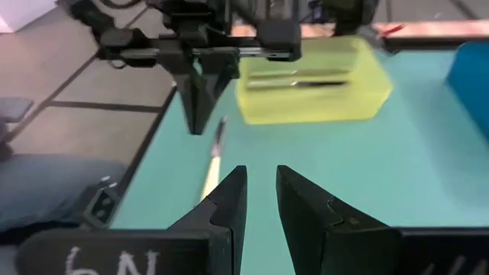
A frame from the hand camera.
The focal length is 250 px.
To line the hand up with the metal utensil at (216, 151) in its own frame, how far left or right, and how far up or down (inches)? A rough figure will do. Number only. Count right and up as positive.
[-2, -4]
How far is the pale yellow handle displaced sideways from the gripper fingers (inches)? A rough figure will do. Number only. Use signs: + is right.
-2
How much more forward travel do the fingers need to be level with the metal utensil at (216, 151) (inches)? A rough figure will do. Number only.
11
